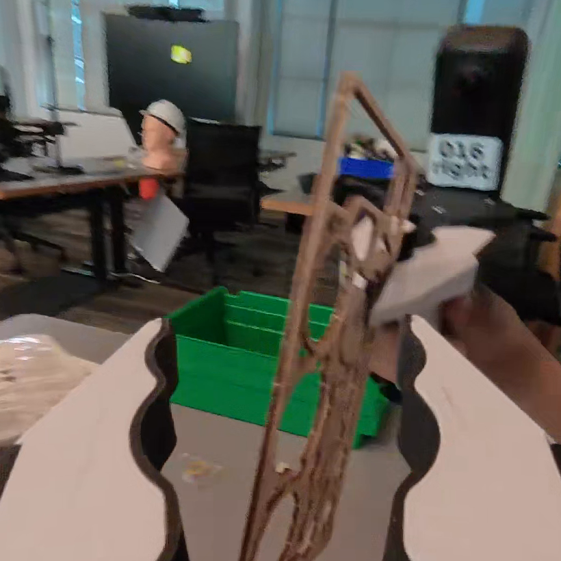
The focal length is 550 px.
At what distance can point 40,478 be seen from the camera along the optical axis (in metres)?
0.08

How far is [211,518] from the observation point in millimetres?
493

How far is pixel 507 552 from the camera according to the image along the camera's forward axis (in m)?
0.07

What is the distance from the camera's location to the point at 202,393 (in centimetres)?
67.9

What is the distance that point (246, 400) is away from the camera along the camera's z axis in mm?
658

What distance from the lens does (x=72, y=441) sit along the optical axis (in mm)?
89

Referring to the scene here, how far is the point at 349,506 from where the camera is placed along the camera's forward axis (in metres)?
0.52

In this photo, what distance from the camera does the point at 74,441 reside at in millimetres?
89

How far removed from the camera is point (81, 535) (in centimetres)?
7.1
